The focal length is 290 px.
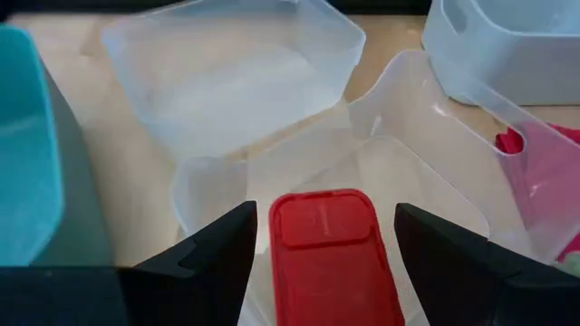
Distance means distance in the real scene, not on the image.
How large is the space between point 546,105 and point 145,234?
1.252 feet

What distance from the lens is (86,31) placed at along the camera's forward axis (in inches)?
13.17

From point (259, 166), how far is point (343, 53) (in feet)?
0.413

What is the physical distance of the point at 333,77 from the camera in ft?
0.939

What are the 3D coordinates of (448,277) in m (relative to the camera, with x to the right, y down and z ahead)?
(0.040, 0.029, 0.075)

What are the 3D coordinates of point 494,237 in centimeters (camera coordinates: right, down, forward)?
(14.9, 5.3, 21.4)

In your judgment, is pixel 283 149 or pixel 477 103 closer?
pixel 283 149

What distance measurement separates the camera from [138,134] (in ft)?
0.843

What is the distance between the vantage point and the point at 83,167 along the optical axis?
0.669ft

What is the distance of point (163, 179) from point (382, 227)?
17.4 centimetres

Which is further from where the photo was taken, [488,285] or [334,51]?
[334,51]

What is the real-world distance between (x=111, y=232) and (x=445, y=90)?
1.053ft

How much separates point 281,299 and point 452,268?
0.203 feet

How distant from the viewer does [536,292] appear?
5.1cm

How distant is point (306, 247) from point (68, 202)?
0.116 meters

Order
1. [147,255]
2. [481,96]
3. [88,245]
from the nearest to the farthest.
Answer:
[88,245] < [147,255] < [481,96]

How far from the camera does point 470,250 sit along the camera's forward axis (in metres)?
0.069

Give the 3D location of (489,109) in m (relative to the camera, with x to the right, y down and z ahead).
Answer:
(0.190, -0.055, 0.280)

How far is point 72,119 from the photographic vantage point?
225 millimetres

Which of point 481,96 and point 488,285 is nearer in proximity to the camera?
point 488,285

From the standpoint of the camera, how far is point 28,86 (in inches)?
9.24

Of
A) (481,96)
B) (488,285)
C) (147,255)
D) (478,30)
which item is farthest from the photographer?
(481,96)

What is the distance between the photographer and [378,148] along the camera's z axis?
257mm
